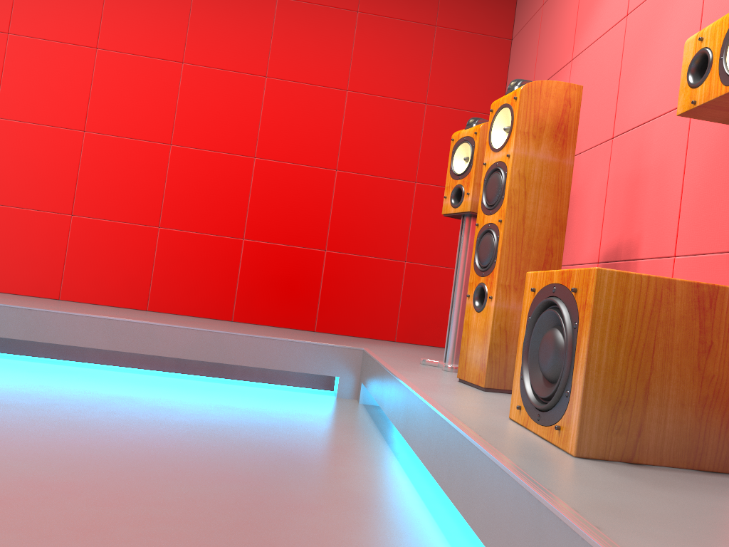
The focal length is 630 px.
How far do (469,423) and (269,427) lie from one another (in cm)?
102

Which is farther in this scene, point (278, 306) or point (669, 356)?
point (278, 306)

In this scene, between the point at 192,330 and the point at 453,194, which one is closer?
the point at 453,194

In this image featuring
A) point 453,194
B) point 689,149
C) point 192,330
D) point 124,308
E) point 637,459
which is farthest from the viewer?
point 124,308

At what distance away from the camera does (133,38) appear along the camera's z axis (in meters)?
3.76

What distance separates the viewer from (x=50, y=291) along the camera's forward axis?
145 inches

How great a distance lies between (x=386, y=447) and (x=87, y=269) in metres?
2.38

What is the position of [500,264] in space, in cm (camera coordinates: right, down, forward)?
(44, -3, 202)

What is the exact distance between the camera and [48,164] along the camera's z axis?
12.1ft

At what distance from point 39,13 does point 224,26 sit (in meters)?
1.07

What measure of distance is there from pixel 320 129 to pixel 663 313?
9.71 feet

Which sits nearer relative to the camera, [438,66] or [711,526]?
[711,526]

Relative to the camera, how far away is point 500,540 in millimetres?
1017

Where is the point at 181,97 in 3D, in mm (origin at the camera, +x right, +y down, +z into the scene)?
(-1094, -1056, 3784)

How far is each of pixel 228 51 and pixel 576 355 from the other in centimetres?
325

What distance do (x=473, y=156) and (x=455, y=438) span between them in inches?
58.7

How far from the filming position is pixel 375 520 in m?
1.43

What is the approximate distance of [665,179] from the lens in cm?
210

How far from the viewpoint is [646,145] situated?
225 cm

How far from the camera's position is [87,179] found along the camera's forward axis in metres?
3.71

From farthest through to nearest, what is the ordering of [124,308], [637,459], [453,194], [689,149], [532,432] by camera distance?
1. [124,308]
2. [453,194]
3. [689,149]
4. [532,432]
5. [637,459]

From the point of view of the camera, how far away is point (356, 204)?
12.8 ft

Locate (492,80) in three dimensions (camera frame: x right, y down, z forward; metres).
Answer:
(0.81, -1.23, 4.01)
